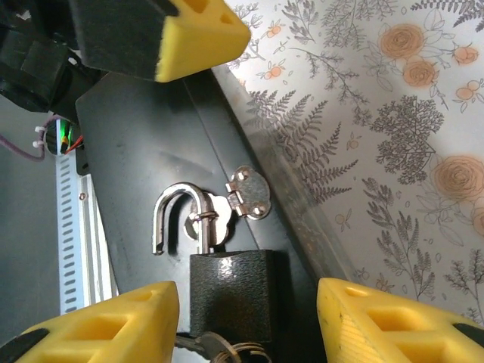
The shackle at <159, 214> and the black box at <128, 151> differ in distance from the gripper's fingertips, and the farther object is the black box.
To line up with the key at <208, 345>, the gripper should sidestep left.
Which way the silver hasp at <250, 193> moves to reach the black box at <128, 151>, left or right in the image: left.
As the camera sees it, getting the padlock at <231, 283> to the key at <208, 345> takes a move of 0.3 inches left, 0.8 inches down and 0.1 inches back.
